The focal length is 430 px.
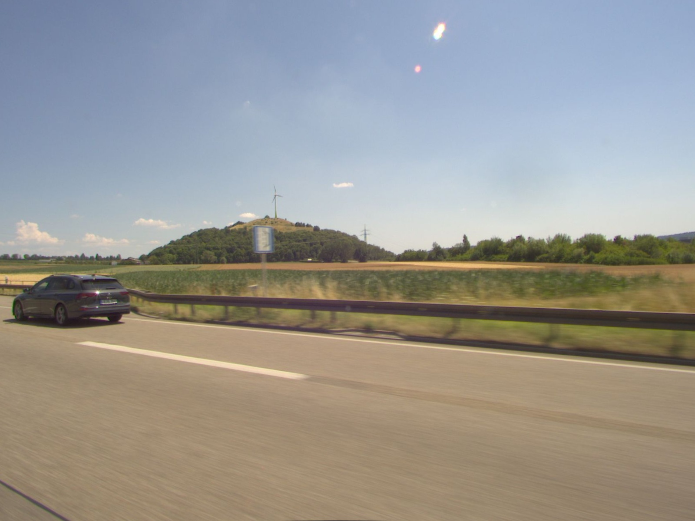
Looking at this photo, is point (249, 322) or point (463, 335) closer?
point (463, 335)

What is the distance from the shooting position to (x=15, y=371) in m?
6.40

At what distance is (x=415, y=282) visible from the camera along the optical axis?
20911mm

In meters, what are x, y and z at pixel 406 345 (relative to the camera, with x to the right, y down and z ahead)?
(1.26, 1.73, 9.07)

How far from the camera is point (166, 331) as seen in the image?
10.9 metres

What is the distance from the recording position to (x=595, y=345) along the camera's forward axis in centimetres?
807

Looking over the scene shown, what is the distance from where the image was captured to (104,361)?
23.8 ft

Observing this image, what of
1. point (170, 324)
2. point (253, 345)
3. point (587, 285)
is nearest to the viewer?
point (253, 345)

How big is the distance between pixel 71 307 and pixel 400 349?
30.9ft

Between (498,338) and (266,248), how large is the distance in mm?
7755

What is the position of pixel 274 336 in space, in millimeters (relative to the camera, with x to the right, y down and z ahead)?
(-1757, 1760, 10207)

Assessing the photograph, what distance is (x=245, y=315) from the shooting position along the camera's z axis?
13.0m

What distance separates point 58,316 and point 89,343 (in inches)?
168

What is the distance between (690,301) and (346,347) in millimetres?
9811

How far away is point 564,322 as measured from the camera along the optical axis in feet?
27.3

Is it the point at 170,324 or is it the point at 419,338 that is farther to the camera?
the point at 170,324

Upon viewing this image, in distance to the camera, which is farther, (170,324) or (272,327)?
(170,324)

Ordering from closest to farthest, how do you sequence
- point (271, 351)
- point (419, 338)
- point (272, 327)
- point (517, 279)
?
1. point (271, 351)
2. point (419, 338)
3. point (272, 327)
4. point (517, 279)

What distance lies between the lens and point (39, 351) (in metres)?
8.08

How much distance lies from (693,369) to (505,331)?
3211 mm

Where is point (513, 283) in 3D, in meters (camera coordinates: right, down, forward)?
(7.19, 0.96, 18.73)

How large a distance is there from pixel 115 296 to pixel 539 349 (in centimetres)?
1053

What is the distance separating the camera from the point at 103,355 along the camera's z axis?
25.7ft
